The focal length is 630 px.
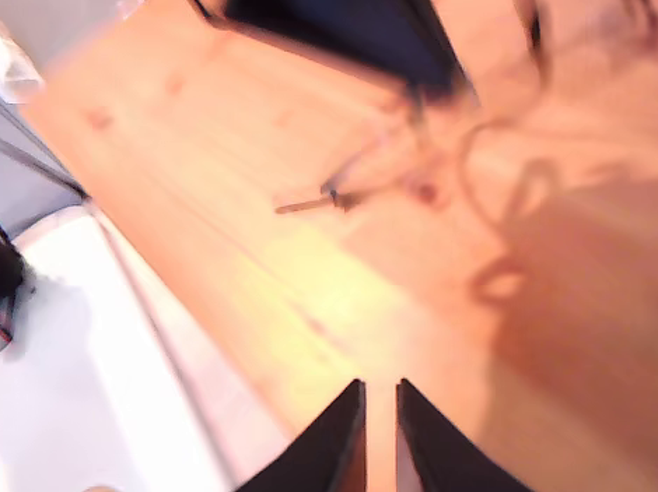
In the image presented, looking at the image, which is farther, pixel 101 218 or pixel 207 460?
pixel 101 218

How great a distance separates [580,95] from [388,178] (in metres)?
0.118

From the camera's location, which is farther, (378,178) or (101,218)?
(101,218)

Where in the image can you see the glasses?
(338, 197)

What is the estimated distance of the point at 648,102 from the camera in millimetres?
325

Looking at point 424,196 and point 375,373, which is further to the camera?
point 424,196

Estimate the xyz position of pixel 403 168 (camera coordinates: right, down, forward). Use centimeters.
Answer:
(4.6, -4.7, 38.4)

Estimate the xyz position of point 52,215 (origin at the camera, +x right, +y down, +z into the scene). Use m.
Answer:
(-0.222, -0.024, 0.530)

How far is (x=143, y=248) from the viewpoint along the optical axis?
0.462 metres

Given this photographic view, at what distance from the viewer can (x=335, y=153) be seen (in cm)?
42.6

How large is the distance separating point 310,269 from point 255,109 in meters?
0.197

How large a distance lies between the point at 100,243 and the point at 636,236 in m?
0.360

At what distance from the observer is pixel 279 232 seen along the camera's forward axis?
0.401m

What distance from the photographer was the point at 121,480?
308mm

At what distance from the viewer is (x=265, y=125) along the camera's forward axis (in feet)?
1.616

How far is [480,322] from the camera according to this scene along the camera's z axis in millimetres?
290

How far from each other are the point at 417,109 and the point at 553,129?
98 mm

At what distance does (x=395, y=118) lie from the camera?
0.420m
